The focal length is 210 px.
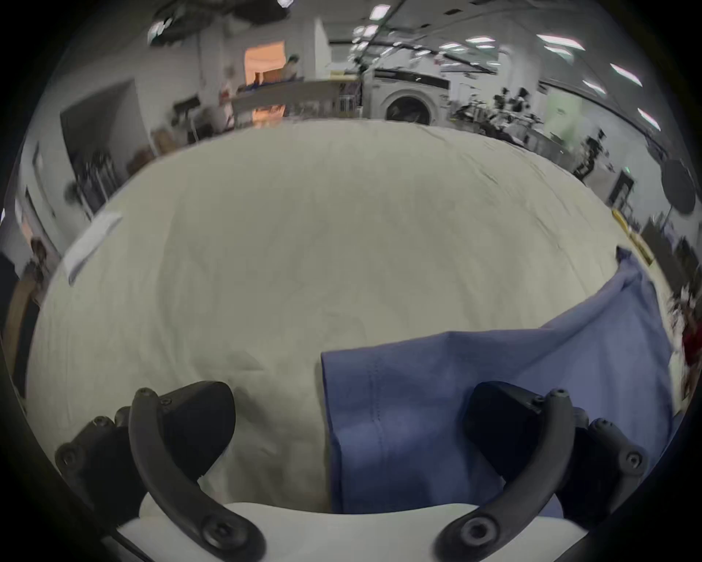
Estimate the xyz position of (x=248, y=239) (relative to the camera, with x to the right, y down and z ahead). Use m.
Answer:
(-0.067, -0.028, 0.123)

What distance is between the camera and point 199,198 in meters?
0.17

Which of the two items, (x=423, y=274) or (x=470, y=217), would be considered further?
(x=470, y=217)

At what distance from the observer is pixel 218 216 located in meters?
0.14

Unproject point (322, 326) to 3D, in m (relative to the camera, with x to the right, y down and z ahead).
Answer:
(-0.013, 0.020, 0.088)

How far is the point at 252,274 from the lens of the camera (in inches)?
4.15

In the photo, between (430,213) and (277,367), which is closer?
(277,367)

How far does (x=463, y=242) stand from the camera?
129 millimetres

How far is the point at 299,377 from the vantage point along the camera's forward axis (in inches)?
3.06

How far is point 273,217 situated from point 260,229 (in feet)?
0.04

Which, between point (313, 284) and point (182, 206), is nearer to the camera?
point (313, 284)

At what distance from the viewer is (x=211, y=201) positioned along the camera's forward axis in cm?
15.9

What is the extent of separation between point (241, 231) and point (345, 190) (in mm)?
86

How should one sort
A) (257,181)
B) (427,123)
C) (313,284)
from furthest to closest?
(427,123), (257,181), (313,284)

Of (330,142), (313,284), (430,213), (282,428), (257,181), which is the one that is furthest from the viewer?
(330,142)

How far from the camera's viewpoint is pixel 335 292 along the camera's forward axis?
99 mm

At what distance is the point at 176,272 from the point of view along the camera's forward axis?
10.7cm

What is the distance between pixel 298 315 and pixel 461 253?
106mm

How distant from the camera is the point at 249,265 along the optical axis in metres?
0.11

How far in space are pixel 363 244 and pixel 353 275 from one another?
24 millimetres

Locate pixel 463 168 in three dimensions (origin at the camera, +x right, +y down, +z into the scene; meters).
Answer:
(0.140, -0.143, 0.212)

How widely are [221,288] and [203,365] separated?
4.3 centimetres

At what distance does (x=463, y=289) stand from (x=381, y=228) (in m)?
0.06
